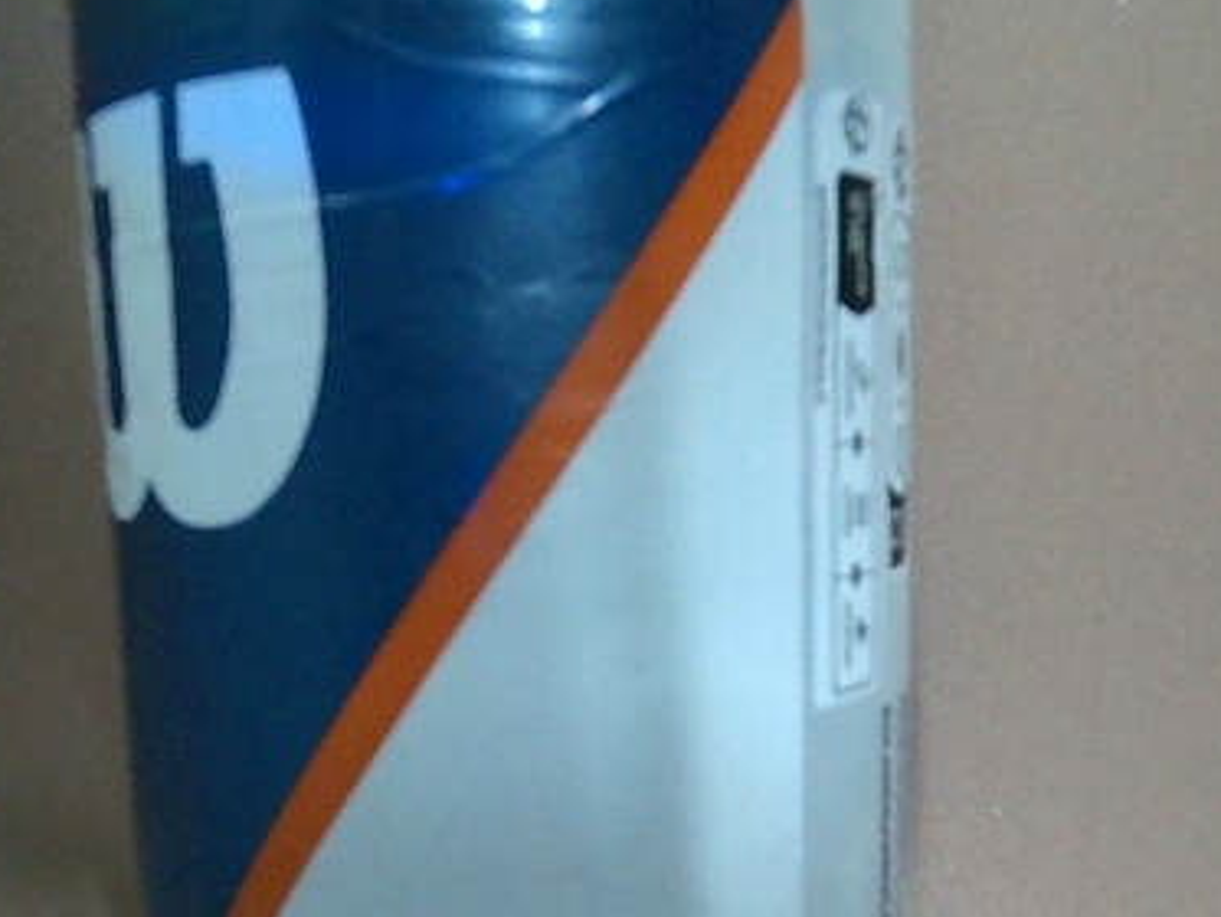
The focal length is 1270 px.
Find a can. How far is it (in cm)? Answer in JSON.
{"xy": [502, 607], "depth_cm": 9.9}
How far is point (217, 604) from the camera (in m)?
0.103
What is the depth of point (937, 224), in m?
0.169
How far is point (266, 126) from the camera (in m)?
0.095
